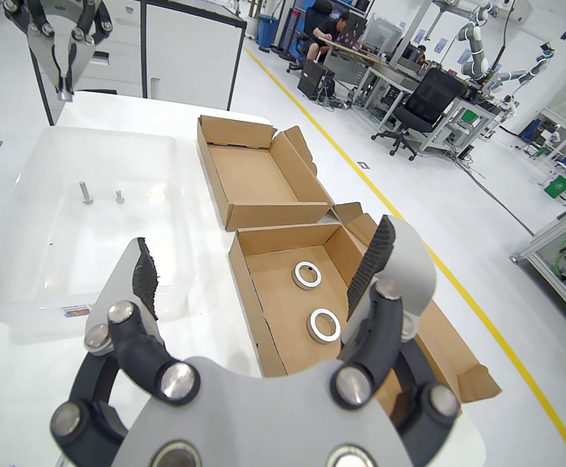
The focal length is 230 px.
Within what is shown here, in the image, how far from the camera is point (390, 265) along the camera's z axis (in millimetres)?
88

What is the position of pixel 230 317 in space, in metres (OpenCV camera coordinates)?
(-0.078, 0.120, 0.330)

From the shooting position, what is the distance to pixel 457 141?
12.805 feet

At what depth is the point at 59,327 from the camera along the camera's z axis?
0.238m

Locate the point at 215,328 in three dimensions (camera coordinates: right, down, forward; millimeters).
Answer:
(-94, 130, 314)

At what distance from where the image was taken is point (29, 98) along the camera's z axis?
1486 millimetres

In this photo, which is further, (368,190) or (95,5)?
(368,190)

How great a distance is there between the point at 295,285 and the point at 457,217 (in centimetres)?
282.1

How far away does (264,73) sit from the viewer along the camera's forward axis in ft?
11.872

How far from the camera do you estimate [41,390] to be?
0.210 m

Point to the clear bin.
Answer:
(111,137)

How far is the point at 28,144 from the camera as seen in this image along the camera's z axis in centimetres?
122.5

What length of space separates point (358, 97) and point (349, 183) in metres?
2.926

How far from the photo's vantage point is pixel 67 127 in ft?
1.073

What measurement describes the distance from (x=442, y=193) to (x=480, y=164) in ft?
7.455

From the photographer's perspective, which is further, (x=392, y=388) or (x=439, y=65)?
(x=439, y=65)

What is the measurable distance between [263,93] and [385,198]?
2146 mm

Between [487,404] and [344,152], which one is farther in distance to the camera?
[344,152]
